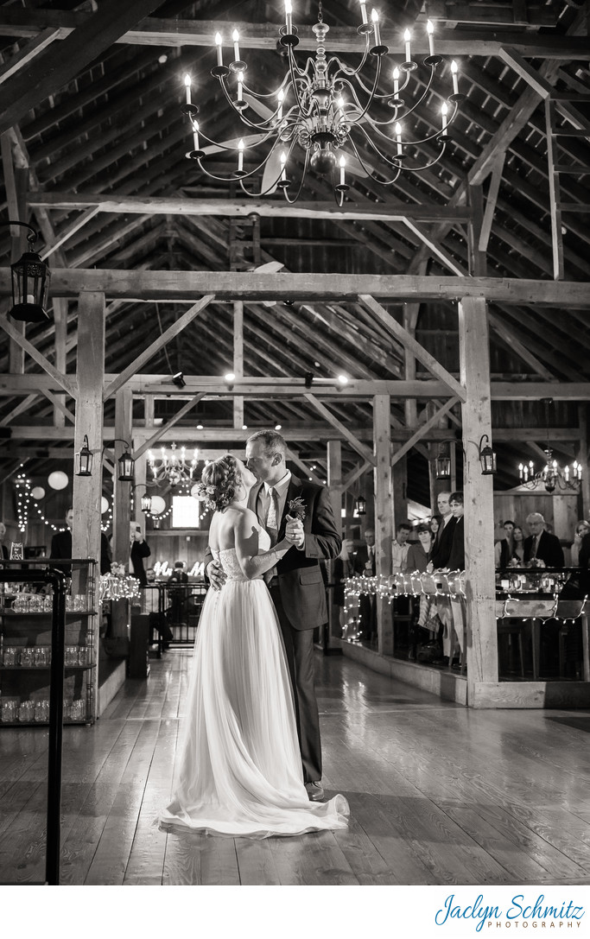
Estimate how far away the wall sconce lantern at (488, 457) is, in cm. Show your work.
Endpoints: (485, 434), (488, 475)
Actual size: about 35.1 cm
Size in pixels = sqrt((488 - 485)^2 + (475 - 434)^2) = 41 px
Focal length: about 850 px
Distance = focal length * actual size / size in pixels = 850 * 35.1 / 41 = 727.7 cm
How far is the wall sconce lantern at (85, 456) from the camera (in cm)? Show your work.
Endpoints: (86, 434), (83, 477)
Actual size: about 34.8 cm
Size in pixels = sqrt((86 - 83)^2 + (477 - 434)^2) = 43 px
Distance = focal length * actual size / size in pixels = 850 * 34.8 / 43 = 687.9 cm
